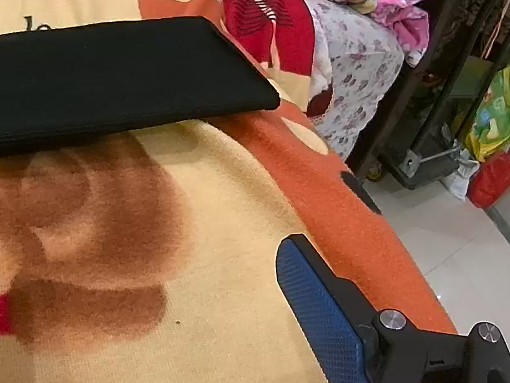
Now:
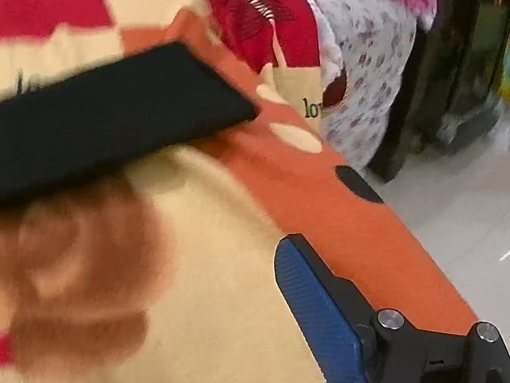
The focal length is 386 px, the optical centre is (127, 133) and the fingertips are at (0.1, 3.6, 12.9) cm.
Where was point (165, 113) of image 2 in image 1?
[185, 85]
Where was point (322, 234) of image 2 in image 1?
[326, 234]
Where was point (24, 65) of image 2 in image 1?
[34, 12]
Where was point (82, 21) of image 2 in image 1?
out of view
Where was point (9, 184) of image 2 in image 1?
[11, 130]
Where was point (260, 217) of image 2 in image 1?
[283, 204]
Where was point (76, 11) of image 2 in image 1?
out of view
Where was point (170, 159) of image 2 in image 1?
[189, 131]
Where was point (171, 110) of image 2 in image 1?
[192, 83]
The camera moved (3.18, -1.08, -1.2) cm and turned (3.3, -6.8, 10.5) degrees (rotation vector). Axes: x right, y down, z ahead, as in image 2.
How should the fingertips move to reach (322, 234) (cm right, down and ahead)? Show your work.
Match in image 1: (326, 234)
Lens distortion: too large to triangulate
Estimated depth ≈ 14.6 cm
Right of the camera ≈ 8.3 cm
Down from the camera ≈ 4.3 cm
Offset = (right, down, depth) - fingertips = (8.3, 4.3, 14.6) - (0.1, 3.6, 12.9) = (8.2, 0.7, 1.7) cm
Between the fingers? no
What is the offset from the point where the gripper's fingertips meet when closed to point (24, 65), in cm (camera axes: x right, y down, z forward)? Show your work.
Match in image 1: (34, 12)
Lens distortion: small
Without the rotation = (34, 12) rotated by (-3.3, 6.8, -10.5) degrees = (65, 52)
Shift in x = 65 - 24 = 41 px
Pixels from centre = 65 - 127 = -62 px
Depth = (focal length · move right - pixels from centre · move ahead) / shift = (386 · 3.18 - (-62) · (-1.2)) / 41 = (1227.48 - 74.4) / 41 = 1153.08 / 41 = 28.1 cm
Right of the camera ≈ -7.8 cm
Down from the camera ≈ -5.1 cm
Offset = (right, down, depth) - fingertips = (-7.8, -5.1, 28.1) - (0.1, 3.6, 12.9) = (-7.9, -8.7, 15.2) cm
Between the fingers? no
